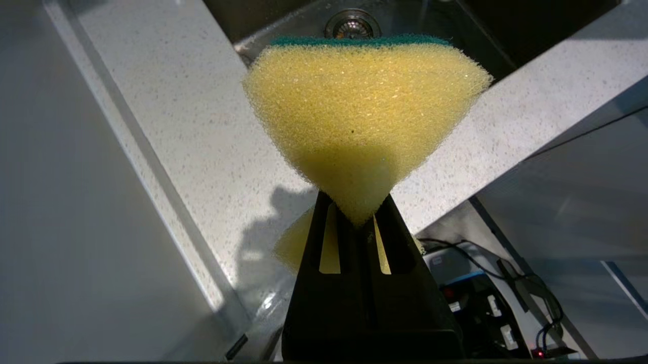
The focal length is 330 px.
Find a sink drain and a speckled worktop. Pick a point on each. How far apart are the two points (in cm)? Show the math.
Sink drain: pixel (352, 24), depth ~ 69.1 cm
Speckled worktop: pixel (167, 110), depth ~ 40.7 cm
Difference across the image ~ 35.5 cm
Depth difference = 69.1 - 40.7 = 28.4 cm
Total distance = sqrt(difference across the image**2 + depth difference**2) = sqrt(35.5**2 + 28.4**2) = 45.5 cm
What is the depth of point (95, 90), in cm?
36.4
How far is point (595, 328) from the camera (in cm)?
101.7
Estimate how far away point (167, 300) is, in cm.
25.8
